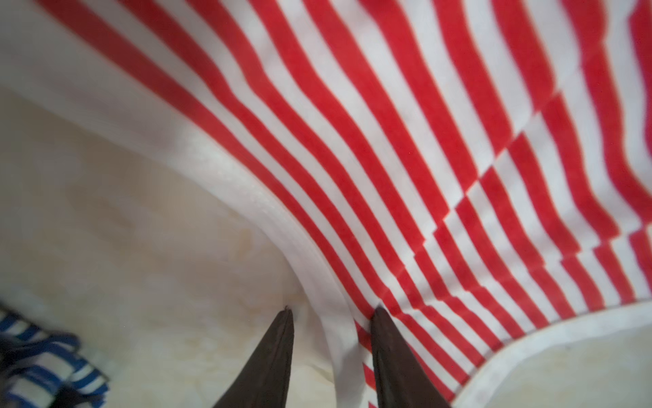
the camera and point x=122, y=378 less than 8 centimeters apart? No
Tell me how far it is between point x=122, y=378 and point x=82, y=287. Approx. 6.8 centimeters
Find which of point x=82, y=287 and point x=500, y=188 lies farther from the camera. Point x=82, y=287
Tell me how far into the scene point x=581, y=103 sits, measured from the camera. Approx. 5.6 centimeters
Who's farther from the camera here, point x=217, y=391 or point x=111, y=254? Point x=217, y=391
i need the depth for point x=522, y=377 Approx. 10.6 centimeters
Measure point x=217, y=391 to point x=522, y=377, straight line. Approx. 15.7 centimeters
